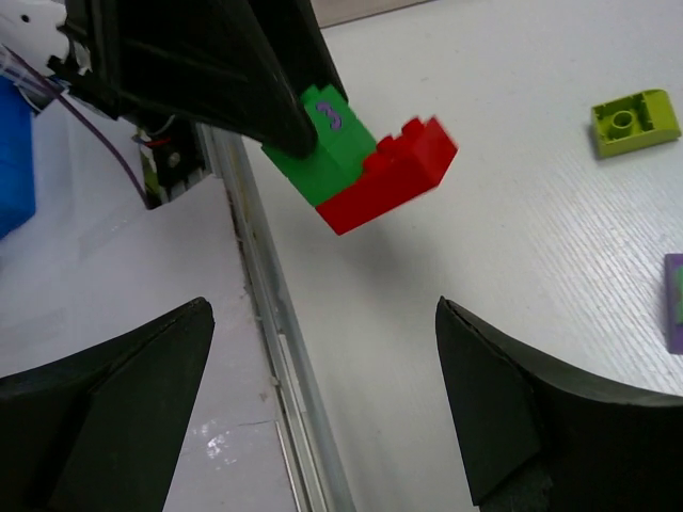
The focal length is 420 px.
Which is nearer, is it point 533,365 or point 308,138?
point 533,365

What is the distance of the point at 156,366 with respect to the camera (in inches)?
4.13

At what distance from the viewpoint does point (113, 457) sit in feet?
0.282

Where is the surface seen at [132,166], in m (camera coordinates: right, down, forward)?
(-0.292, -0.133, 0.579)

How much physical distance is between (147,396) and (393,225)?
0.289 m

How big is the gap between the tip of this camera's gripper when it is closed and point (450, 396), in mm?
51

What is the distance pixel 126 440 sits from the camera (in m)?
0.091

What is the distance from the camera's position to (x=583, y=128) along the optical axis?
12.25 inches

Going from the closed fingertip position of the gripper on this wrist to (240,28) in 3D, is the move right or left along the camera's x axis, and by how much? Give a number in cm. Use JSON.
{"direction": "left", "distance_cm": 3.0}

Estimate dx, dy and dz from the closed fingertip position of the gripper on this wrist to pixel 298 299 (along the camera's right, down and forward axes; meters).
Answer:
(-0.035, 0.018, 0.247)

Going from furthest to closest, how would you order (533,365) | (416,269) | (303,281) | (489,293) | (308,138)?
(303,281)
(416,269)
(489,293)
(308,138)
(533,365)

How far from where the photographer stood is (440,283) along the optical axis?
0.335 m

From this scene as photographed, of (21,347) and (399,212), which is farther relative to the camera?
(21,347)

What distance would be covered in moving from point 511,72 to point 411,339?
240 millimetres

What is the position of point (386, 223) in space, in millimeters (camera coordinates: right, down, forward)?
(40, -34, 370)

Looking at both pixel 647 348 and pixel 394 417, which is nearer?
pixel 647 348

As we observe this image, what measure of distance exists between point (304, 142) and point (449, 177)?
0.209 m

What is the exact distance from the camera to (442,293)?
0.332 m

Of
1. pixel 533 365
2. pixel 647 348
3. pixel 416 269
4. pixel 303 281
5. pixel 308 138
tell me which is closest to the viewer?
pixel 533 365

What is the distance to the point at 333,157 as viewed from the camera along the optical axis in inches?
7.05

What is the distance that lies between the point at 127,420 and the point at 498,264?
0.925 feet

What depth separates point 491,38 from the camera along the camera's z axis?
365 millimetres

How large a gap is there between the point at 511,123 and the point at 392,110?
0.369 feet

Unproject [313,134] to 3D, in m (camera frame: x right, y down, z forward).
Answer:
(-0.012, -0.053, 0.174)

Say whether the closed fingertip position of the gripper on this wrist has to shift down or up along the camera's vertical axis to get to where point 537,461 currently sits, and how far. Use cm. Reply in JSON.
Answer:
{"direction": "down", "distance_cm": 1.9}

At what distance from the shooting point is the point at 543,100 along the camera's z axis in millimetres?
330

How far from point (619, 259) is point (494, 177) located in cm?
10.8
